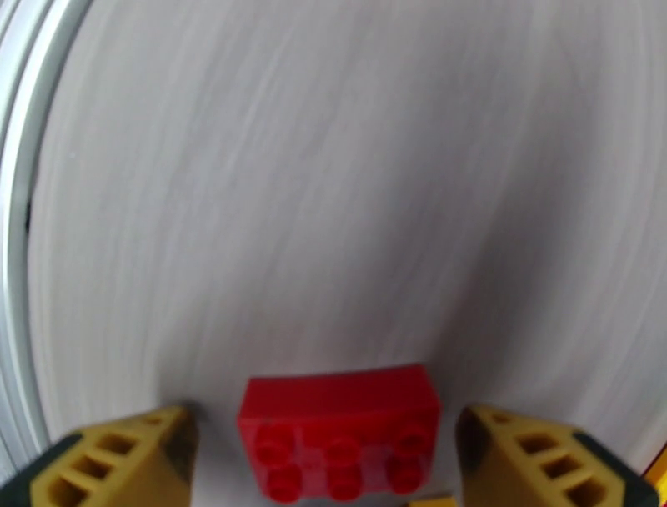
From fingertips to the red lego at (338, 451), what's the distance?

approx 1.7 cm

